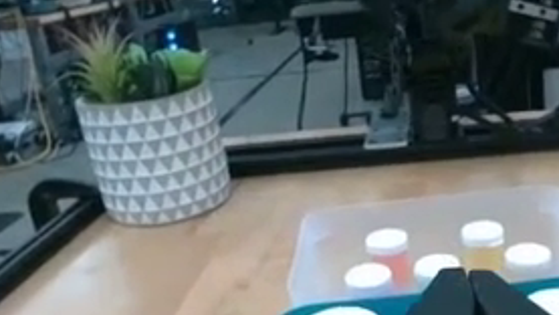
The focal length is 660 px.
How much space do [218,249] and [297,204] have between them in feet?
0.353

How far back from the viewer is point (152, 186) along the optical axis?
66.9 centimetres

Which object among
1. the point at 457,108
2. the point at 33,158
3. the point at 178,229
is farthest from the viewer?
the point at 33,158

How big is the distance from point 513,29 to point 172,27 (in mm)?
5419

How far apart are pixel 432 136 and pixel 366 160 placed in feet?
0.270

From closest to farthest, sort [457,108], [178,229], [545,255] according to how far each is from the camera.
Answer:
1. [545,255]
2. [178,229]
3. [457,108]

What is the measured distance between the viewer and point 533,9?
0.546 meters

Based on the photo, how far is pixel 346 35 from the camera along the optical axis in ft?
4.046

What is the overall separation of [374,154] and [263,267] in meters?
0.251

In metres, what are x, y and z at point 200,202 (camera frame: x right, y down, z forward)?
(-0.075, 0.047, 0.688)

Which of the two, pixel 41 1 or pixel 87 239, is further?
pixel 41 1

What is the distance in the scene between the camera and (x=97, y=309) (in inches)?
20.90

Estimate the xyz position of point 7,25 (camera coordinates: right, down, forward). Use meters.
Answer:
(-1.684, -0.832, 4.599)

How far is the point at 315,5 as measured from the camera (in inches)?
48.33

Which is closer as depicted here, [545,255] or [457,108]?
[545,255]

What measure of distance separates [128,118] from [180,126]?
0.155ft

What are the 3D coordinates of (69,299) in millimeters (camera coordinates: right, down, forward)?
(-162, 114, 555)

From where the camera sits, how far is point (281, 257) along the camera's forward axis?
563mm

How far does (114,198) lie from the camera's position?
689 millimetres

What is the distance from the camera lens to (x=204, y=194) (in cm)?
69.1

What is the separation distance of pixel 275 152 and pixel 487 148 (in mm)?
254

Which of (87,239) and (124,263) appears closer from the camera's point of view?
(124,263)

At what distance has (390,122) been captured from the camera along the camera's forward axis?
0.814 meters
